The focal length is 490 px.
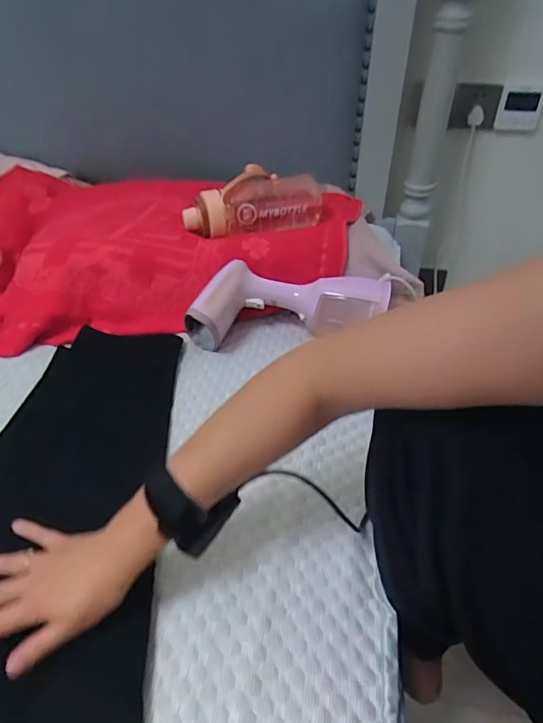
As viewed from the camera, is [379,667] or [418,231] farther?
[418,231]

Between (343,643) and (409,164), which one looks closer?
(343,643)

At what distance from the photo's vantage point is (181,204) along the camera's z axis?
839 millimetres

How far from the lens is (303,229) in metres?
0.789

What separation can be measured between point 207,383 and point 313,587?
0.306 meters

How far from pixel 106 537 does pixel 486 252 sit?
43.36 inches

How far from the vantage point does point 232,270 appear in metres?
0.688

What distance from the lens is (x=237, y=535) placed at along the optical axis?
508 millimetres

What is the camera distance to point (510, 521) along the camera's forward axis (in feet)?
1.297

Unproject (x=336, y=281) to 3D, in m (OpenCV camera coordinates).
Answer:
(0.093, -0.114, 0.694)

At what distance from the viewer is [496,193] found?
1.035 m

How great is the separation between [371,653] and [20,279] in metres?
0.677

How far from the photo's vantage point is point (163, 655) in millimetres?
423

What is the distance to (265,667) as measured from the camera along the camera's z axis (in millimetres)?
424

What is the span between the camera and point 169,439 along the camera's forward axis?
2.000 ft

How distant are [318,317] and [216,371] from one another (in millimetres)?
167

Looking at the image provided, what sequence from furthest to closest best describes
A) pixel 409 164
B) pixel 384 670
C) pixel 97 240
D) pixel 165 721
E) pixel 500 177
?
1. pixel 409 164
2. pixel 500 177
3. pixel 97 240
4. pixel 384 670
5. pixel 165 721

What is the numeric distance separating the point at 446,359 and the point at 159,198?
0.710 m

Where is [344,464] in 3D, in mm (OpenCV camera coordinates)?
(88, 125, 587)

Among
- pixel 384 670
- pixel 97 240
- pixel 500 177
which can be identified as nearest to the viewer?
pixel 384 670

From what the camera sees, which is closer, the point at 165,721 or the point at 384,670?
the point at 165,721

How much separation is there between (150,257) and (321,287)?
0.263 m

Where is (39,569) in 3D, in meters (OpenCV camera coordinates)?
(-0.201, 0.180, 0.421)
